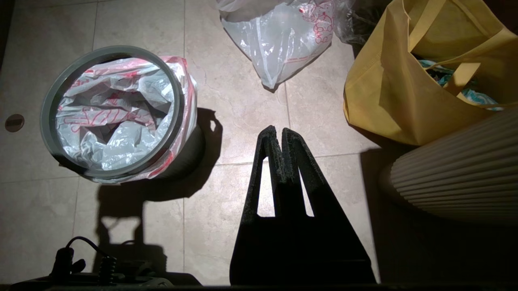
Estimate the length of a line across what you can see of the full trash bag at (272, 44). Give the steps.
Actual size ≈ 26.9 cm
Endpoints: (235, 44), (330, 44)
Size in pixels = 330 - 235 = 95 px
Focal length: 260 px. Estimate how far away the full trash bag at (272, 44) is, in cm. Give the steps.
Depth = focal length × actual size / size in pixels = 260 × 26.9 / 95 = 73.6 cm
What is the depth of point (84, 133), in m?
0.482
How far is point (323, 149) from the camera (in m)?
0.697
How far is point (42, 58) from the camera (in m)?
0.823
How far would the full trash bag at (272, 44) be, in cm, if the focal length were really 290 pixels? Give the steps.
Depth = focal length × actual size / size in pixels = 290 × 26.9 / 95 = 82.1 cm
